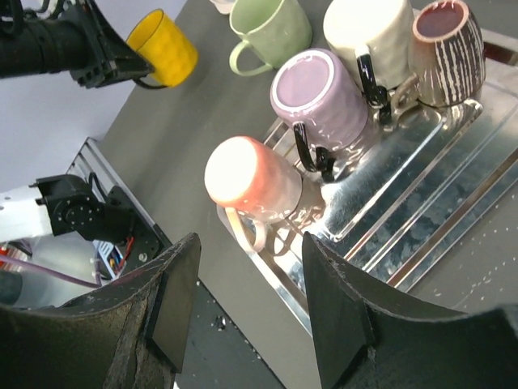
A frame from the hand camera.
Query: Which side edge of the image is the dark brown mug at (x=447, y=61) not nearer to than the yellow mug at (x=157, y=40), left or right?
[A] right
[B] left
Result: [B] left
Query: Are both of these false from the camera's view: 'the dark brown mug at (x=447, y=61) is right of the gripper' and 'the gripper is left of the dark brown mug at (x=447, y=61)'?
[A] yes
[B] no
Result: [B] no
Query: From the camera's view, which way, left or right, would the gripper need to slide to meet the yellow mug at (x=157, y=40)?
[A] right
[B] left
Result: [B] left
